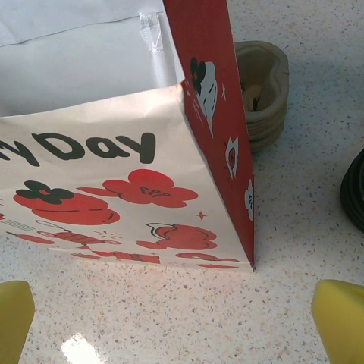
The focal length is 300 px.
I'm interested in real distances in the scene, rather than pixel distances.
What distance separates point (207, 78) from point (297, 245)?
0.701 feet

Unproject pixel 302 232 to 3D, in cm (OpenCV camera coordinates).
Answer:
(12.0, 5.1, 30.2)

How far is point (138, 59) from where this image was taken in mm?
200

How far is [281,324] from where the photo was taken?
0.271 meters

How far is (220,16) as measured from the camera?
0.511 feet

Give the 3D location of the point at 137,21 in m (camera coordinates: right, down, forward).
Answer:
(-0.026, -0.095, 0.174)

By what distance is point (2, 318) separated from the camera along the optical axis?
0.075 meters

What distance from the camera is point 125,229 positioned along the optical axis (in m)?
0.185

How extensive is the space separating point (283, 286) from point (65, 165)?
247 mm

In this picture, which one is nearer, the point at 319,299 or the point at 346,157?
the point at 319,299

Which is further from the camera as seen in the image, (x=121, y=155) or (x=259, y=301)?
(x=259, y=301)

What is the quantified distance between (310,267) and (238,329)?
0.090 meters

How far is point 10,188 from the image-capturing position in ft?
0.465

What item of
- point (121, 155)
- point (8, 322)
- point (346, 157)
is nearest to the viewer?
point (8, 322)

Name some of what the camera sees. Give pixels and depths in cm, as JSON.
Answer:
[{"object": "bag", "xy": [76, 151], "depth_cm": 10.0}, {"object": "counter", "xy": [280, 304], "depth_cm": 27.9}]

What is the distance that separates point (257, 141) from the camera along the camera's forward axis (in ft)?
0.970

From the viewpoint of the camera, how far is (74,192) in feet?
0.456

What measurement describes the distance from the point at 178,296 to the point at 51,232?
152mm
